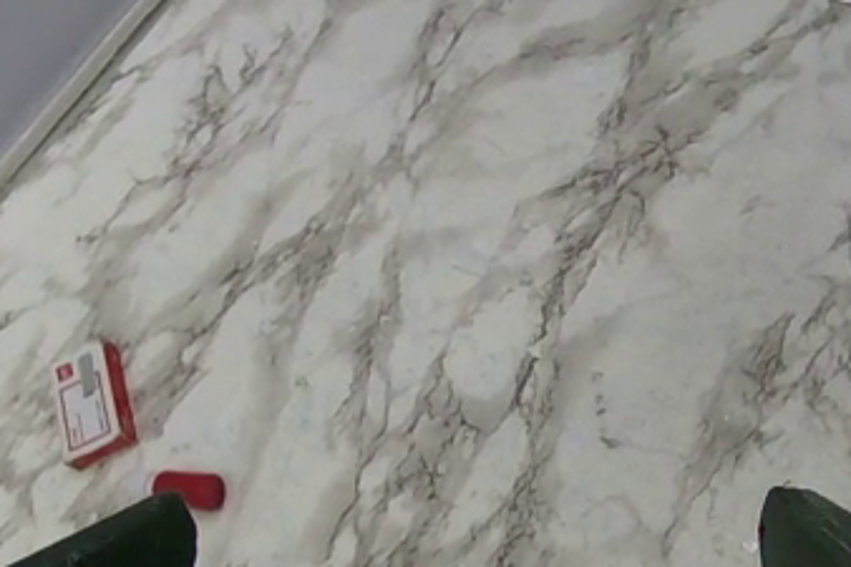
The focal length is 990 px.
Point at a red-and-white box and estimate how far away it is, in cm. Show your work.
Location: (89, 381)
Endpoints: (58, 411), (127, 397)
Apparent span = √((127 − 58)² + (411 − 397)²) = 70 px
True span ≈ 4.2 cm
Depth = focal length × true span ÷ apparent span = 990 × 4.2 ÷ 70 = 59.4 cm
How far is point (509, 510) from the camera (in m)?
0.49
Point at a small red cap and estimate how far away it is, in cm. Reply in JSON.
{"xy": [200, 482], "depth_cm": 52.2}
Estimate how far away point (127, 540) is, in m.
0.12
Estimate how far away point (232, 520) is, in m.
0.52
